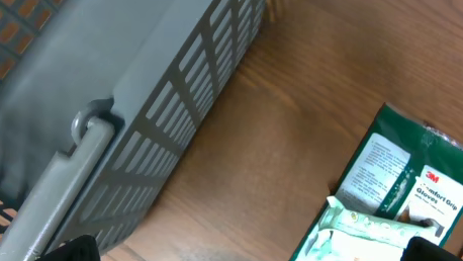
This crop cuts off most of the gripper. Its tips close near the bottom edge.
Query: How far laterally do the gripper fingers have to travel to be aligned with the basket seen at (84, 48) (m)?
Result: Left by 0.202 m
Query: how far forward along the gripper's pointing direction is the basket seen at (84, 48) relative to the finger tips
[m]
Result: 0.341 m
